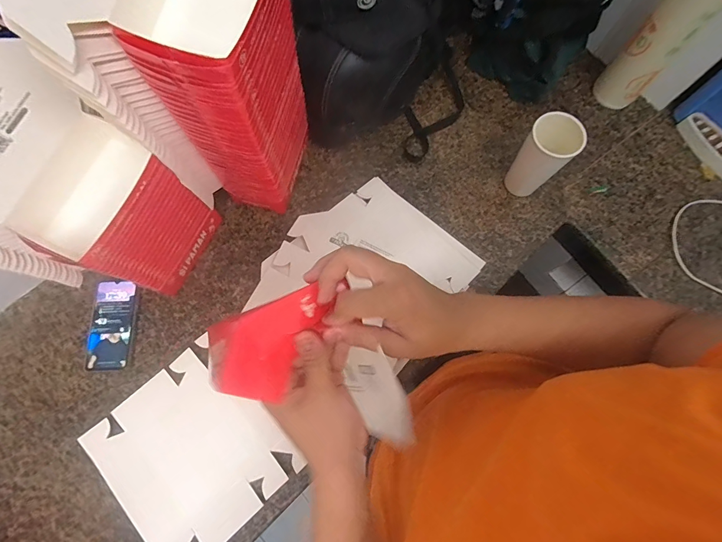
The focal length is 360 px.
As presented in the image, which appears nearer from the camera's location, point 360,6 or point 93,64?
point 93,64

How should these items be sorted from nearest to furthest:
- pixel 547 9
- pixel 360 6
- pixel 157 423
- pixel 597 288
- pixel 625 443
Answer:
pixel 625 443
pixel 360 6
pixel 157 423
pixel 547 9
pixel 597 288

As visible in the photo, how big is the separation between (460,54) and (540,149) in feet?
1.189

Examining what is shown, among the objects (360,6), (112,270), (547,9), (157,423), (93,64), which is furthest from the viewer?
(547,9)

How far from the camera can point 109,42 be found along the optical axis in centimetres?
35.6

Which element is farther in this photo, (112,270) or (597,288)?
(597,288)

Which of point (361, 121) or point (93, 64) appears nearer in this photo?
point (93, 64)

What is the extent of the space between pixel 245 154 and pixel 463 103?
51.3cm

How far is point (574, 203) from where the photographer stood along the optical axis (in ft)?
2.423

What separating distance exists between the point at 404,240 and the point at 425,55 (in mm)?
365

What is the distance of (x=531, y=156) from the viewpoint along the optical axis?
0.626 m

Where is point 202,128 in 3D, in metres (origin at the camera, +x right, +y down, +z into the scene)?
(-0.208, -0.187, 0.476)

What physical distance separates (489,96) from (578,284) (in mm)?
474

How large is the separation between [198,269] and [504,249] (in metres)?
0.596

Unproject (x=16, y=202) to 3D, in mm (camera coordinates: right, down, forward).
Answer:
(-431, -86, 455)

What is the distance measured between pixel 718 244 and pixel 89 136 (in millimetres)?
1104

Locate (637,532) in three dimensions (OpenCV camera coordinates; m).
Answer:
(0.139, 0.131, 0.182)

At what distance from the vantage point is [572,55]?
0.798m

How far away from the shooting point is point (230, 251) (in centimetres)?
71.0

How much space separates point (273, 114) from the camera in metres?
0.517

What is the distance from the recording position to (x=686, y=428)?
0.212 m

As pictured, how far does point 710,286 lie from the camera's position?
2.234 feet

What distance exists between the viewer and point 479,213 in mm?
736
